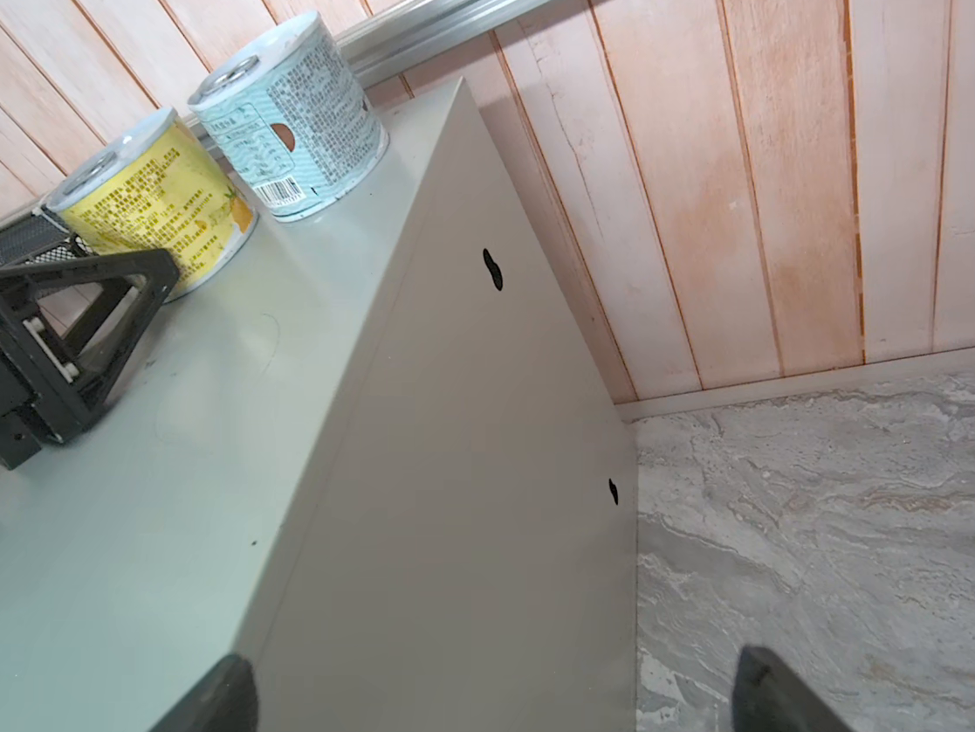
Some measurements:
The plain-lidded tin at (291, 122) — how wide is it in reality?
The plain-lidded tin at (291, 122): about 7 centimeters.
